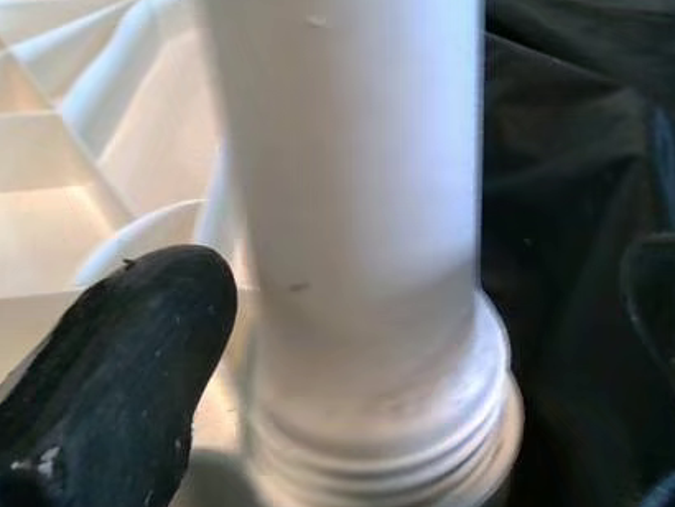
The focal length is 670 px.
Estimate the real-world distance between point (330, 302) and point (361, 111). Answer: ~2.9 cm
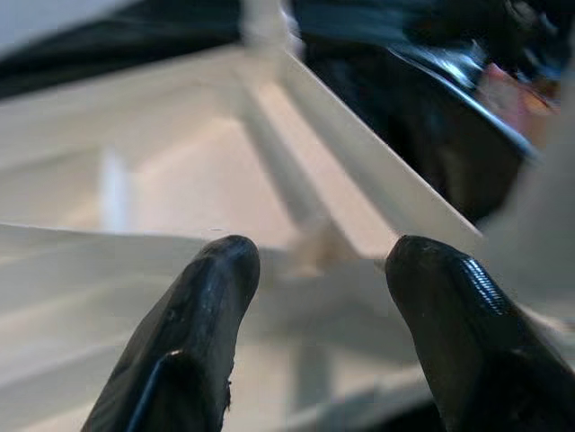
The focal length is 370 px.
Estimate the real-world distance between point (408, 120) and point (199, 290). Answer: ~22.2 cm
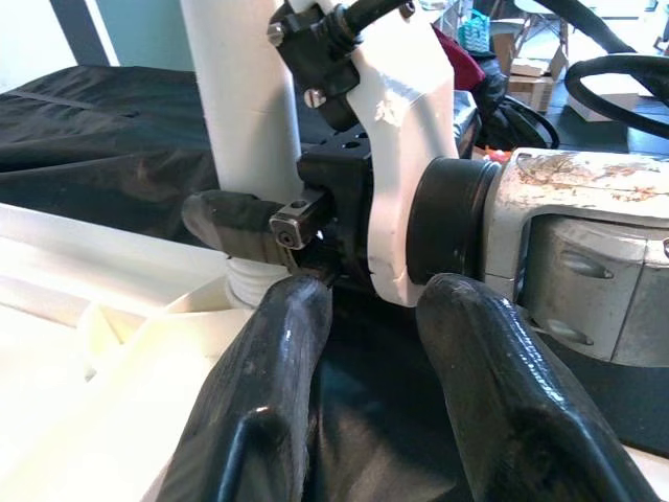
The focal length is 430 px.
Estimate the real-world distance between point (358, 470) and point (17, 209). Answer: ~23.0 cm
